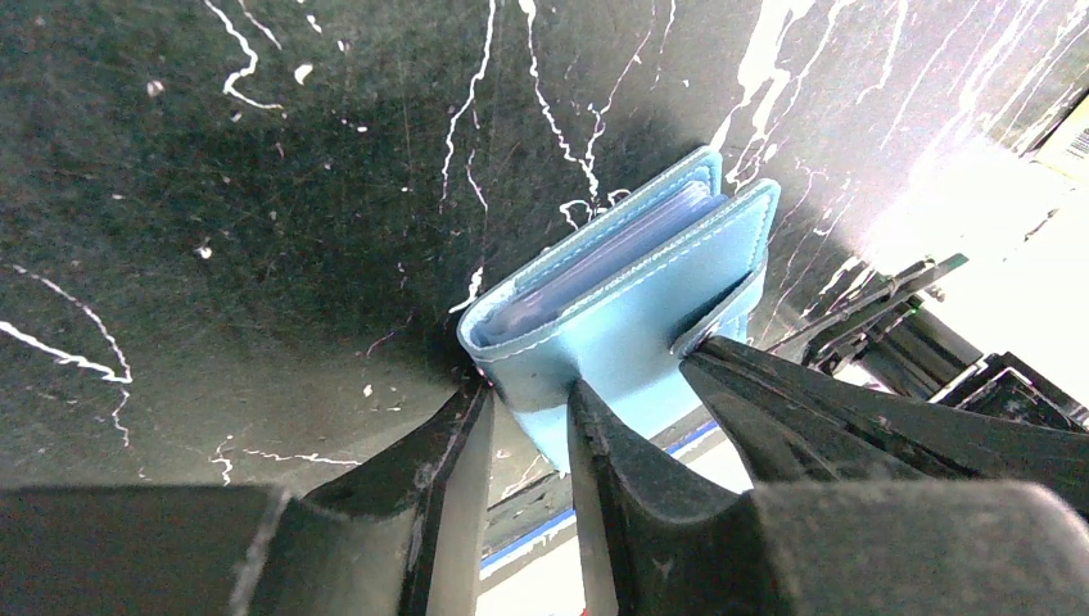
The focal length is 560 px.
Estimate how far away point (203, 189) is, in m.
0.072
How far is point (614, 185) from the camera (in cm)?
12.1
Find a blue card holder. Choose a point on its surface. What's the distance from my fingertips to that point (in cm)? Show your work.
Where the fingertips would meet: at (525, 379), depth ~ 14.9 cm
Blue card holder: at (647, 282), depth ~ 12.3 cm
Ahead = object depth - fingertip depth = 12.3 - 14.9 = -2.6 cm
Right of the fingertips ~ 2.7 cm
Down from the fingertips ~ -2.4 cm
Total distance = sqrt(ahead**2 + right**2 + down**2) = sqrt((-2.6)**2 + 2.7**2 + (-2.4)**2) = 4.5 cm
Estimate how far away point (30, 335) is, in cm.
7.3
